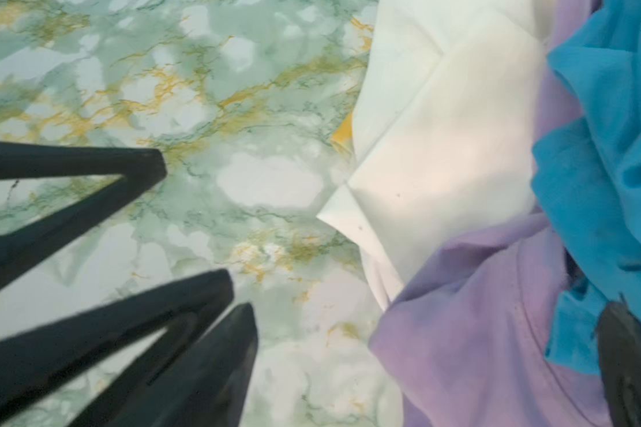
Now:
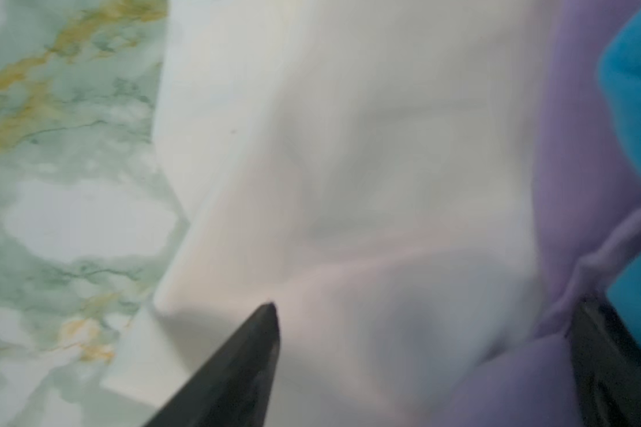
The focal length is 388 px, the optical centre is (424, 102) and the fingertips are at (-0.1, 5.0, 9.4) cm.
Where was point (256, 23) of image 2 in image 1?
[413, 69]
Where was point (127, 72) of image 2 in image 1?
[312, 99]
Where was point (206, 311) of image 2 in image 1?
[370, 197]
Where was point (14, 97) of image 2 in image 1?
[244, 106]
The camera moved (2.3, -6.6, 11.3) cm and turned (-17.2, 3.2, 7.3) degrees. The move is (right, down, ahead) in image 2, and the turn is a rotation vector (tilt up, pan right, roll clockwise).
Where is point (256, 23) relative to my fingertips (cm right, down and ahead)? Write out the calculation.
Match in image 1: (413, 69)
Lens distortion: small
Corrected for the turn = (413, 69) rotated by (17.2, -3.2, -7.3) degrees = (377, -52)
Disparity in x = 377 - 256 = 121 px
Pixels from centre = 377 - 424 = -47 px
Depth = (focal length * move right - pixels from centre * move ahead) / disparity = (388 * 2.3 - (-47) * 11.3) / 121 = (892.4 - (-531.1)) / 121 = 1423.5 / 121 = 11.8 cm
Right of the camera = (x - centre x) * depth / focal length = (256 - 424) * 11.8 / 388 = -5.1 cm
Down from the camera = (y - centre y) * depth / focal length = (23 - 102) * 11.8 / 388 = -2.4 cm
Offset = (right, down, depth) - fingertips = (-5.1, -2.4, 11.8) - (-0.1, 5.0, 9.4) = (-5.0, -7.4, 2.4) cm
Is that point where the fingertips would close? no
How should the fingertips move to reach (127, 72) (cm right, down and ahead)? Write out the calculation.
Match in image 1: (312, 99)
Lens distortion: small
Corrected for the turn = (312, 99) rotated by (17.2, -3.2, -7.3) degrees = (275, -5)
Disparity in x = 275 - 127 = 148 px
Pixels from centre = 275 - 424 = -149 px
Depth = (focal length * move right - pixels from centre * move ahead) / disparity = (388 * 2.3 - (-149) * 11.3) / 148 = (892.4 - (-1683.7)) / 148 = 2576.1 / 148 = 17.4 cm
Right of the camera ≈ -13.5 cm
Down from the camera ≈ -1.2 cm
Offset = (right, down, depth) - fingertips = (-13.5, -1.2, 17.4) - (-0.1, 5.0, 9.4) = (-13.4, -6.2, 8.0) cm
Is that point where the fingertips would close? no
